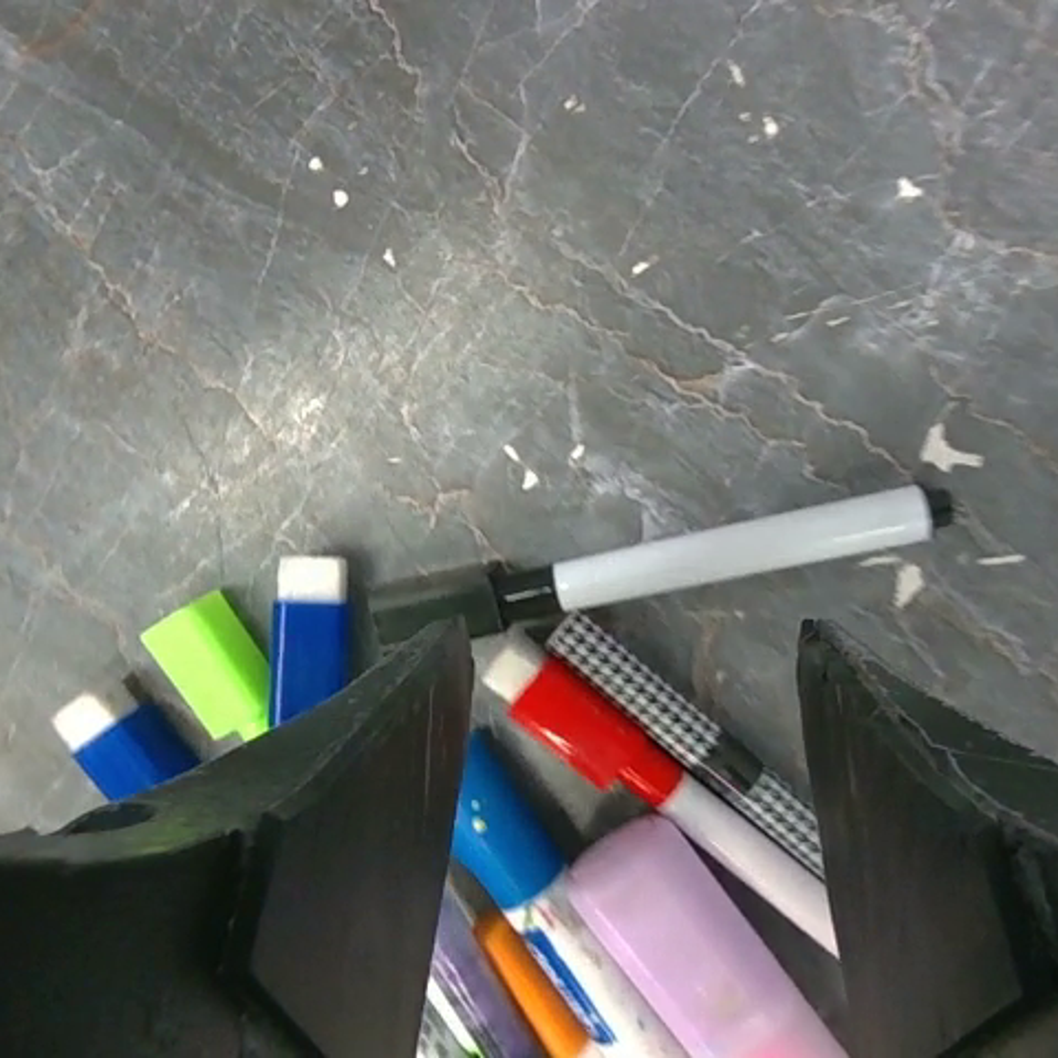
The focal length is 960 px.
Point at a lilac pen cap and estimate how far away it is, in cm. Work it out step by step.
Location: (651, 902)
Opposite edges: (650, 1002), (751, 927)
Size in pixels = √((751 − 650)² + (1002 − 927)²) = 126 px
Real size ≈ 2.3 cm
Depth = focal length × real size ÷ size in pixels = 960 × 2.3 ÷ 126 = 17.5 cm
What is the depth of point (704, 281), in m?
0.169
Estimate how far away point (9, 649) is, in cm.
18.8
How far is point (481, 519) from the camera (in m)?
0.178
